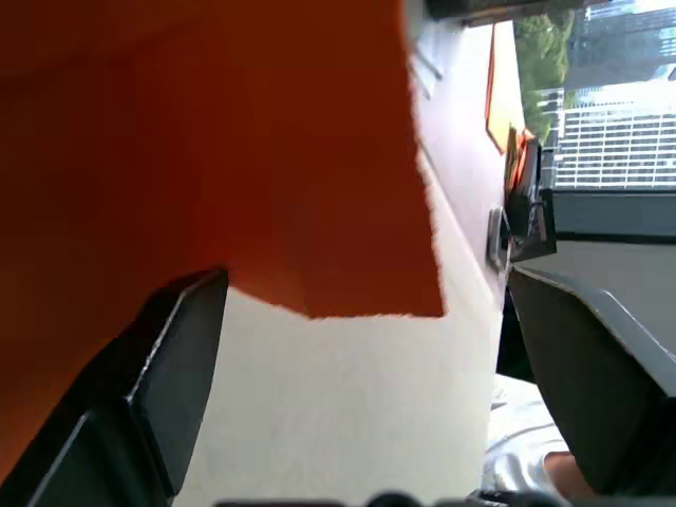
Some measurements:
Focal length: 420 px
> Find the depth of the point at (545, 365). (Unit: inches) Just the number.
3.4
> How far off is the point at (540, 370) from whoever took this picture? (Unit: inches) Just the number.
3.5
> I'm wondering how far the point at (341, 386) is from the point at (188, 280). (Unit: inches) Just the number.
4.3
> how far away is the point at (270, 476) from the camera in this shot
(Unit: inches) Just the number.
5.3
